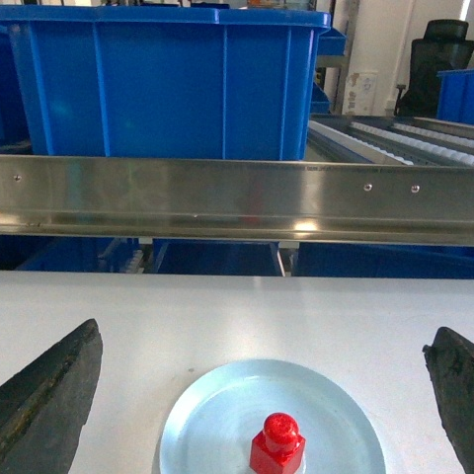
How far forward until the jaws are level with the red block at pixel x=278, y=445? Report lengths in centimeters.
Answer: About 10.2 cm.
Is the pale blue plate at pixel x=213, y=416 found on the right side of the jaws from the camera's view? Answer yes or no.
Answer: No.
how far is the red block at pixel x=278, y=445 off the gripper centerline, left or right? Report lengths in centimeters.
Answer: For the red block at pixel x=278, y=445: 2.6 cm right.
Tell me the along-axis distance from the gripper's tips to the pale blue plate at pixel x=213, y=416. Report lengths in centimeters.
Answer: 16.1 cm ahead.
